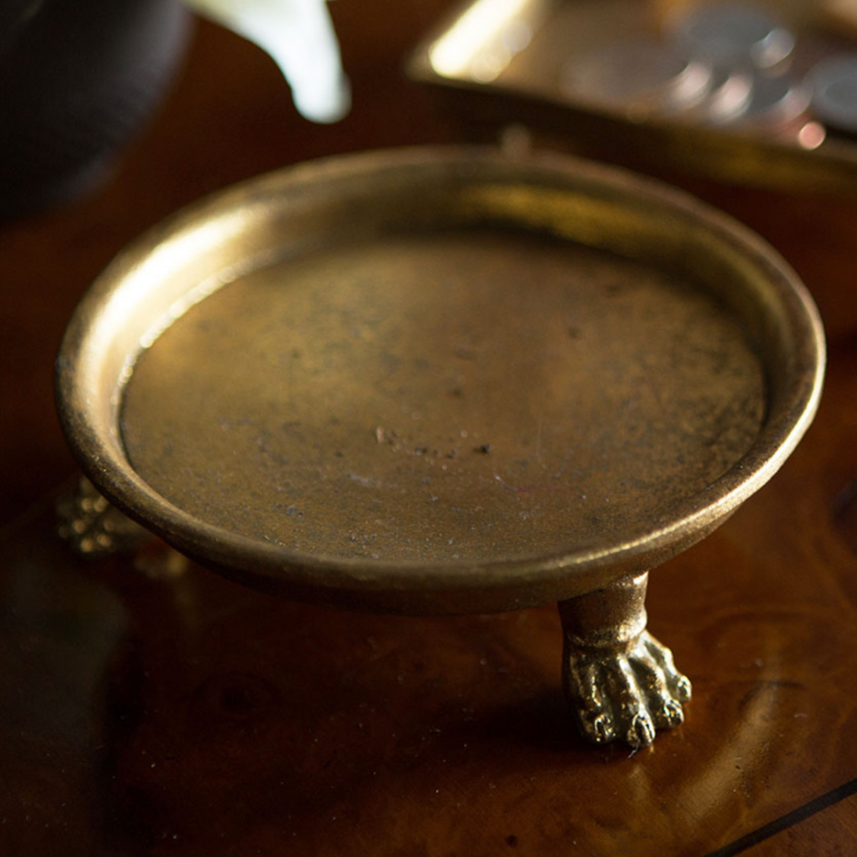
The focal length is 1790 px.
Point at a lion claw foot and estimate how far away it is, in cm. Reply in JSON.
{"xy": [627, 691], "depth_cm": 27.2}
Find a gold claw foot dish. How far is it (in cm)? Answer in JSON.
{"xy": [448, 395], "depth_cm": 29.7}
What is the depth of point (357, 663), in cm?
29.0
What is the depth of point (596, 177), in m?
0.327
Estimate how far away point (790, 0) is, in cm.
40.8
